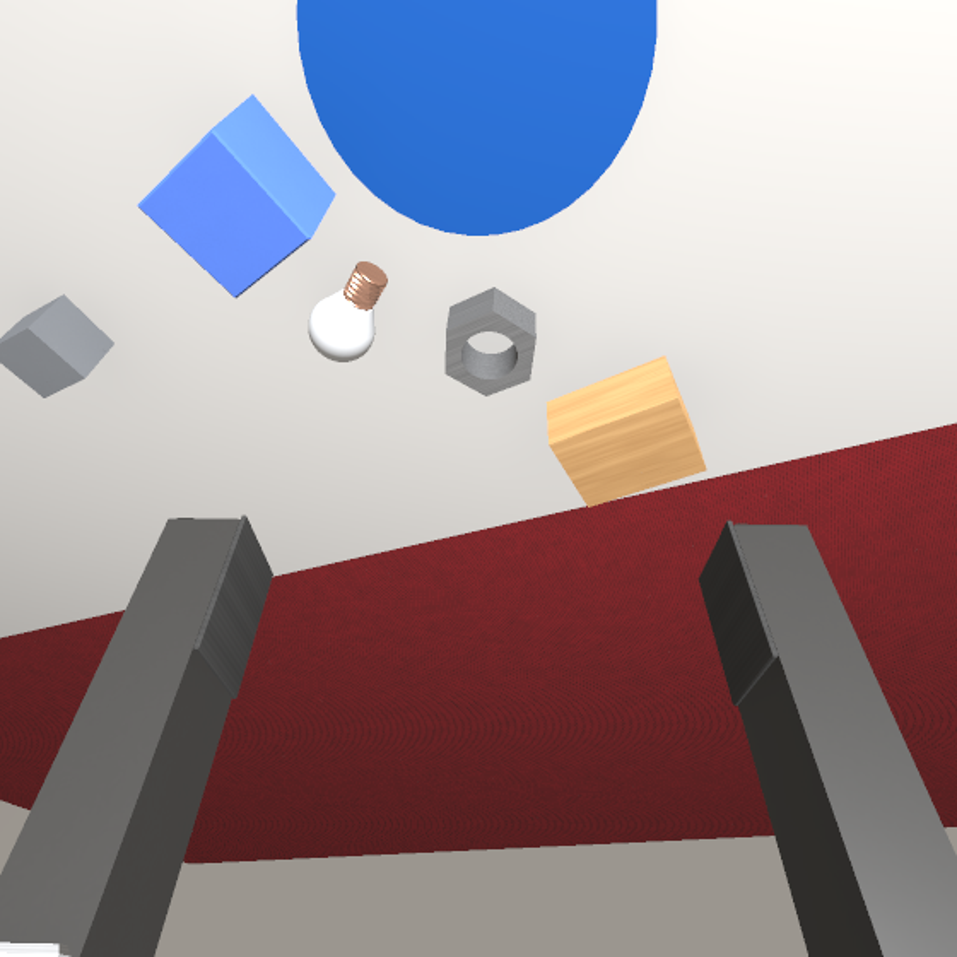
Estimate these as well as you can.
| camera depth of the coaster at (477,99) | 17.0cm |
| fingers to the bulb forward along the gripper's axis | 10.7cm |
| the block at (241,199) left/right of gripper | left |
| the bulb left/right from fingers | left: 4.8cm |
| TCP to the block at (624,434) along tool axis | 9.5cm |
| the spot at (129,72) offset from gripper (L/R) | left: 10.5cm |
| finger-to-block at (53,347) gap | 19.2cm |
